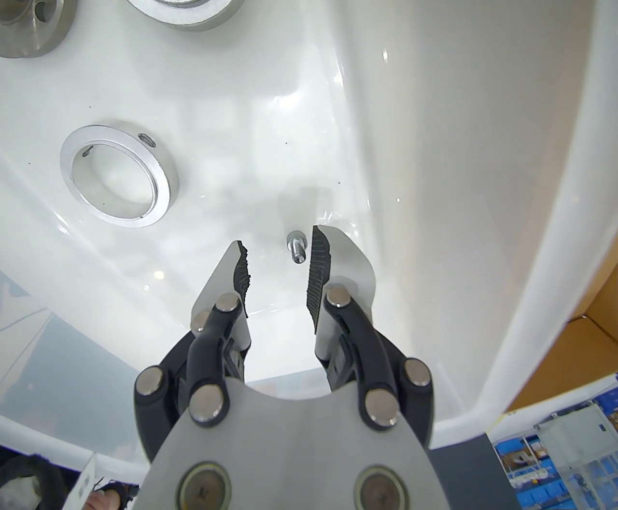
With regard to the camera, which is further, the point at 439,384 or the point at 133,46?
the point at 439,384

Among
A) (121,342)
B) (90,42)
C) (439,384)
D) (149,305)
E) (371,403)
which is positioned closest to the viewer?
(371,403)

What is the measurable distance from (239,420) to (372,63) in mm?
132

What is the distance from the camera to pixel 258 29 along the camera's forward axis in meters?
0.085

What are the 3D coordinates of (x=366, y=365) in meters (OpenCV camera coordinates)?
(0.021, 0.034, 0.066)

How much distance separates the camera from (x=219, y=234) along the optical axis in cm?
14.2

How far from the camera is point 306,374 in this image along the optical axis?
0.146m

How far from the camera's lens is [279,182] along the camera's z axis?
12.2 centimetres

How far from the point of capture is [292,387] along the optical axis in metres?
0.142

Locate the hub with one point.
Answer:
(26, 28)

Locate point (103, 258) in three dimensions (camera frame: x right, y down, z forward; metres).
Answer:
(-0.124, 0.007, 0.150)

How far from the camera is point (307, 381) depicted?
14.3 cm

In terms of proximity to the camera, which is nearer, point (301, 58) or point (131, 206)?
point (301, 58)

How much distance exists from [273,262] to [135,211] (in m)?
0.083

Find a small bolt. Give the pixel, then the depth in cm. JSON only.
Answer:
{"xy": [296, 247], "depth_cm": 13.9}

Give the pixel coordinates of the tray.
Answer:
(457, 192)

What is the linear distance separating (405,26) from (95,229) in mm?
186

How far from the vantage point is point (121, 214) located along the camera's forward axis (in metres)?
0.120

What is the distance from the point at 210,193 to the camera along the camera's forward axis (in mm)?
125

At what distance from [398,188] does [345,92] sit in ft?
0.182
